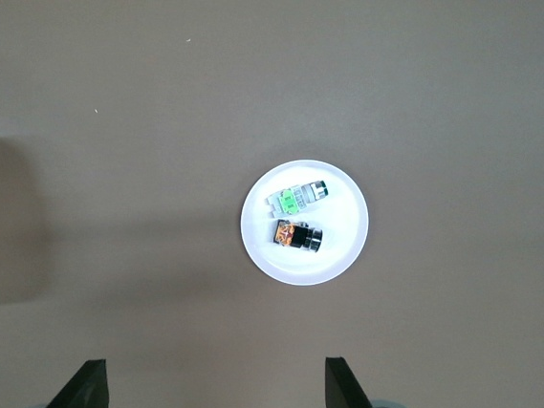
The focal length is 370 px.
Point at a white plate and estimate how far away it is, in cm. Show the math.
Position in the image: (340, 214)
Endpoints: (241, 222), (367, 222)
Span in the image = 367 − 241 = 126 px
True span ≈ 18.3 cm
Distance from the camera = focal length × true span / span in the image = 370 × 18.3 / 126 = 53.7 cm
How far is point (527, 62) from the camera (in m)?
0.51
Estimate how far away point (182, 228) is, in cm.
56.3
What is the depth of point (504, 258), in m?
0.55
